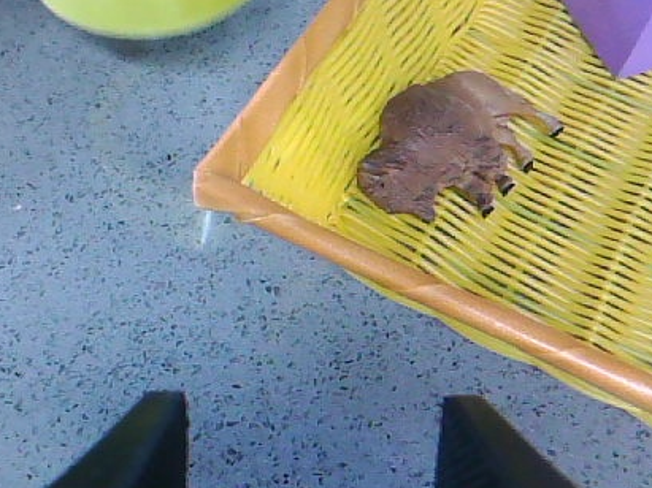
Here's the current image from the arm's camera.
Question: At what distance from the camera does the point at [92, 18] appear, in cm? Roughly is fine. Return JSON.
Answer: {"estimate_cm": 33}

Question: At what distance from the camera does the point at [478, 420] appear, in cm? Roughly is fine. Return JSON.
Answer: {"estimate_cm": 10}

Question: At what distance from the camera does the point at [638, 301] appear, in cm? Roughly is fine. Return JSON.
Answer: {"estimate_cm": 31}

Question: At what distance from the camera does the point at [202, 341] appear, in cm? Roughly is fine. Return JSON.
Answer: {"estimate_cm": 30}

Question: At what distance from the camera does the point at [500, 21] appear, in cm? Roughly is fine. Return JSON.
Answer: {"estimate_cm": 39}

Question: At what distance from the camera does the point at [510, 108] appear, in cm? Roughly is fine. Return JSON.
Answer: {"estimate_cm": 34}

